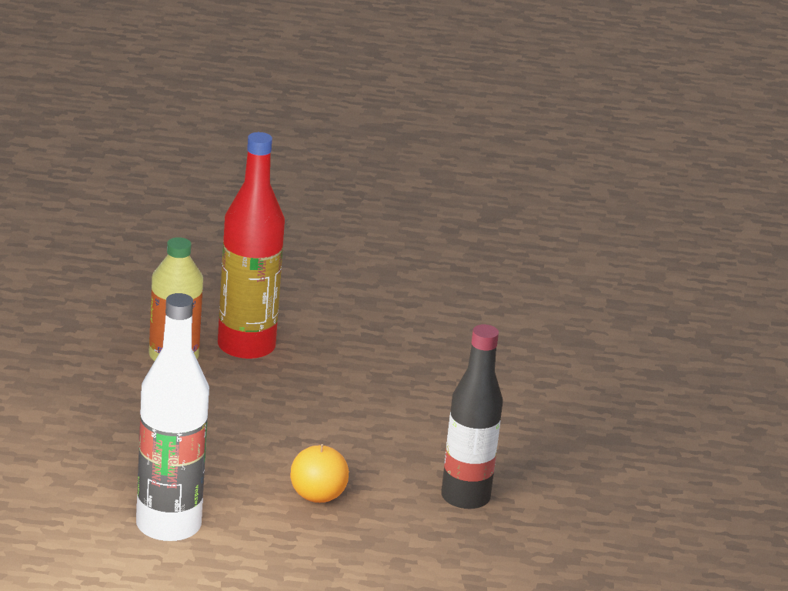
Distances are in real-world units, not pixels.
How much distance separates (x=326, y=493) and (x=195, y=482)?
17.1cm

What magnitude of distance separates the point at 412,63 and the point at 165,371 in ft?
4.479

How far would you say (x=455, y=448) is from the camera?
2972 millimetres

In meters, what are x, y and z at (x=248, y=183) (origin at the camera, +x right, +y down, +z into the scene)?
(-0.182, -0.140, 3.153)

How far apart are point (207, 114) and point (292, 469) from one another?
1.005 metres

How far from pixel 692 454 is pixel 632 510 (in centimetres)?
15.7

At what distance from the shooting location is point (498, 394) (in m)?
2.947

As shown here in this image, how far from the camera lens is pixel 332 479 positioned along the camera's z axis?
295.7 cm

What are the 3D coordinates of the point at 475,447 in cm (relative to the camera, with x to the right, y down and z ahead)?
(9.5, 17.9, 296.2)

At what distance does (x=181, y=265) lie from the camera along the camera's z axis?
316.5 cm

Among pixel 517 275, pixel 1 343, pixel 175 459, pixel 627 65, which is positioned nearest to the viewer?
pixel 175 459

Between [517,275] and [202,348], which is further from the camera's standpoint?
[517,275]

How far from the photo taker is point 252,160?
313.6cm

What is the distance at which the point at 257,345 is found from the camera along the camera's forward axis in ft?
10.650

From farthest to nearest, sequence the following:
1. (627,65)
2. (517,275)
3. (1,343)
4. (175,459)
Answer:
(627,65), (517,275), (1,343), (175,459)

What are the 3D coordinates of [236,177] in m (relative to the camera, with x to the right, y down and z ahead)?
(-0.229, -0.172, 3.675)

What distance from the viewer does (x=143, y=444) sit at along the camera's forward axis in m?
2.854

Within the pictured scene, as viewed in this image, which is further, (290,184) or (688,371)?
(290,184)

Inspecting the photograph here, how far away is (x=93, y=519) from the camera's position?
2.926 m

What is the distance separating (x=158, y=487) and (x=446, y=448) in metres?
0.356

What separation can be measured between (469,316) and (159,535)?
26.18 inches

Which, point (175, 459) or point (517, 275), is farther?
point (517, 275)

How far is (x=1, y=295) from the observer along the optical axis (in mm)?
3336
